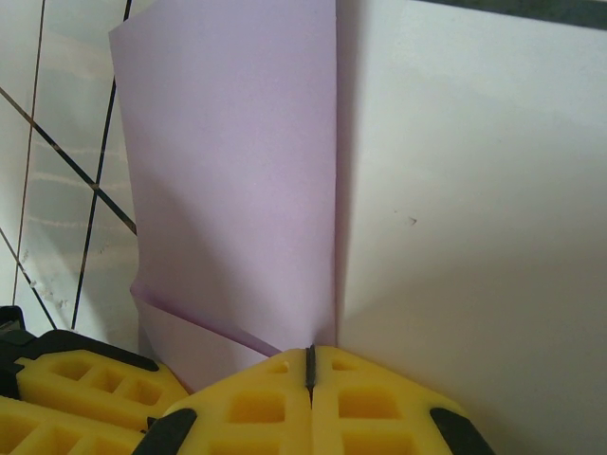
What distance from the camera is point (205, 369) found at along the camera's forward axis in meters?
0.13

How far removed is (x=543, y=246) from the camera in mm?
65

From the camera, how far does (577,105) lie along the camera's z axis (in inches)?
2.39

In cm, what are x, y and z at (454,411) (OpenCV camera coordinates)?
(2.5, 3.0, 6.2)

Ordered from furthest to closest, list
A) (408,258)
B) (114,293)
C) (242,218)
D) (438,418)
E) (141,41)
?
(114,293) → (141,41) → (242,218) → (408,258) → (438,418)

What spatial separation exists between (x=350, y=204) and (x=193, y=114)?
0.07 meters

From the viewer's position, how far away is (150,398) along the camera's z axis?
122 mm

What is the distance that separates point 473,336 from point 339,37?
7.3cm

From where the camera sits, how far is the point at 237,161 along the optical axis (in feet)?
0.37

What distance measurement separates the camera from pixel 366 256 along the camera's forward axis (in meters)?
0.09

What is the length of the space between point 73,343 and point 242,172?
0.273 ft

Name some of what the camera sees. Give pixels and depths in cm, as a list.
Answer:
- paper [238, 171]: 11.2 cm

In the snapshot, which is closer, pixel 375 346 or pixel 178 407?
pixel 178 407

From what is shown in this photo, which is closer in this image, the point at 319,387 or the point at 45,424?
the point at 319,387

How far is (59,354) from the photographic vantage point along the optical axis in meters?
0.12

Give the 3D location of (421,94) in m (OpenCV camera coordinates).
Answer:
(0.024, -0.028, 0.077)

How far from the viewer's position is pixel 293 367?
0.08 metres

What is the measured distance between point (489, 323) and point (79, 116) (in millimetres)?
200
